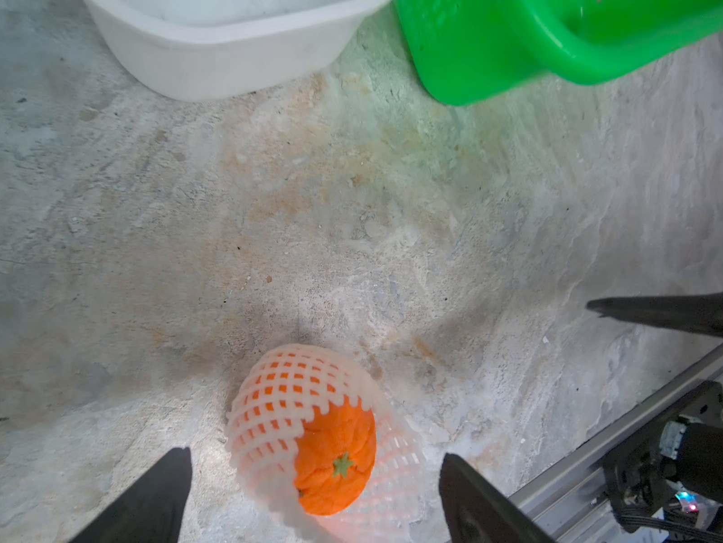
**Question:** The white tub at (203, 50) vs. the green basket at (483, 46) — which is nearer the gripper? Answer in JSON.
**Answer:** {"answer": "white tub"}

